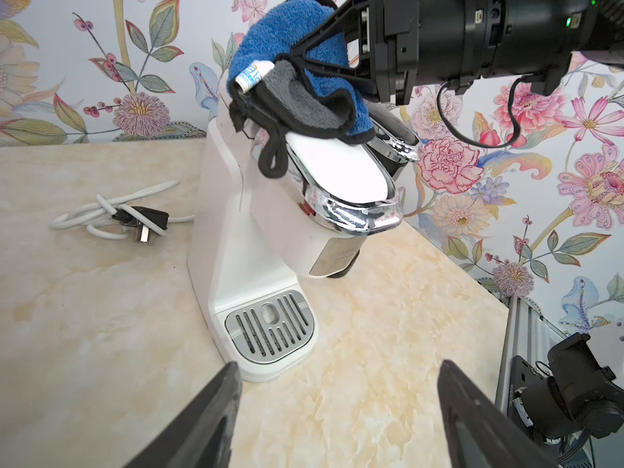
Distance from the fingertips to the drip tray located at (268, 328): 23 cm.
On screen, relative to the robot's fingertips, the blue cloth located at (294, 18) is higher.
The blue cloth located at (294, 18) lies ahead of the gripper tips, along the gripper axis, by 18 cm.
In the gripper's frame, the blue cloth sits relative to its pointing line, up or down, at 13 cm up.
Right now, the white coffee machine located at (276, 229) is 13 cm from the gripper tips.
